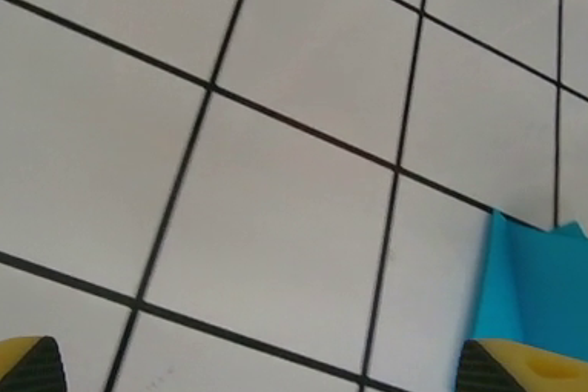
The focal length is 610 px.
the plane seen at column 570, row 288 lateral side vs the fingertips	right
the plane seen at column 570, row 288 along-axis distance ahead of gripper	15.7 cm
